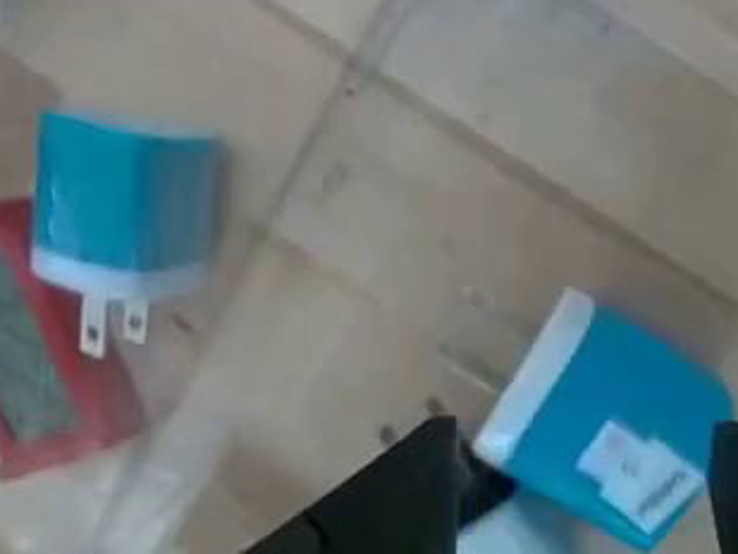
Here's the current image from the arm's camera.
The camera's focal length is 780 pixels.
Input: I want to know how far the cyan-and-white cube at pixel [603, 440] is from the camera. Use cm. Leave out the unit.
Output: 12.8
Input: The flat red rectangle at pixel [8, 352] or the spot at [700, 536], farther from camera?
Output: flat red rectangle at pixel [8, 352]
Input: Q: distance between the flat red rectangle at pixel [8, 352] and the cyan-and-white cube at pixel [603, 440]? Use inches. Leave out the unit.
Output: 5.6
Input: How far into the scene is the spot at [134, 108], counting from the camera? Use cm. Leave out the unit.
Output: 19.0
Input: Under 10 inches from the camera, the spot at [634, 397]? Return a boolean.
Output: True
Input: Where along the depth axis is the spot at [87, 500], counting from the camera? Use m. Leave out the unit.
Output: 0.217
